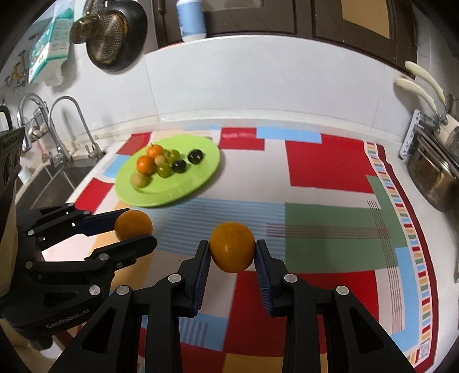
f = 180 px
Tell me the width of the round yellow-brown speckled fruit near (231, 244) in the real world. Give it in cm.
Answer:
approx. 2.9 centimeters
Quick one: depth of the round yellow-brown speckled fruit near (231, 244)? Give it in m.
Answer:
approx. 0.104 meters
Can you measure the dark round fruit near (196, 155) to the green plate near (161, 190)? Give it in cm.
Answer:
approx. 9.1 centimeters
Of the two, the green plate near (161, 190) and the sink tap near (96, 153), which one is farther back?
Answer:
the sink tap
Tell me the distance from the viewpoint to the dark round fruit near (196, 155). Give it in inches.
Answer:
approx. 12.5 inches
